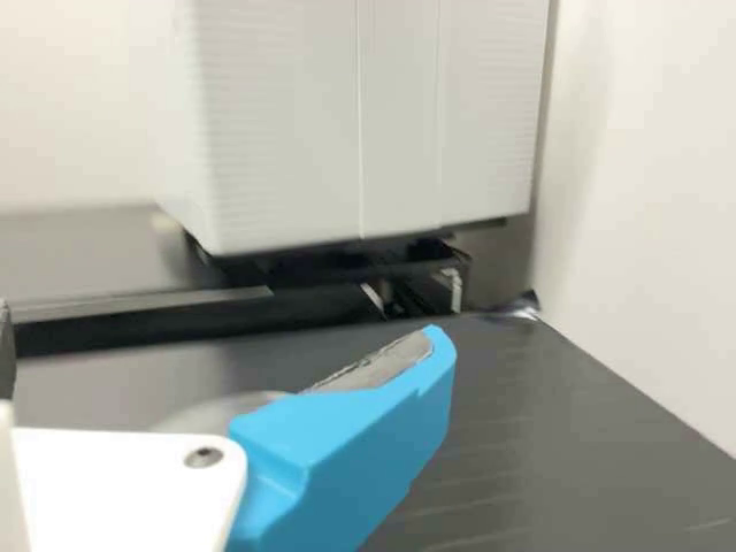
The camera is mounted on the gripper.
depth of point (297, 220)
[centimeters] 40.4
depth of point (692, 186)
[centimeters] 34.3
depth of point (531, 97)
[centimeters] 44.4
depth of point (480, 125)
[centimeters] 43.5
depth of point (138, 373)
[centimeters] 29.6
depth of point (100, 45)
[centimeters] 92.3
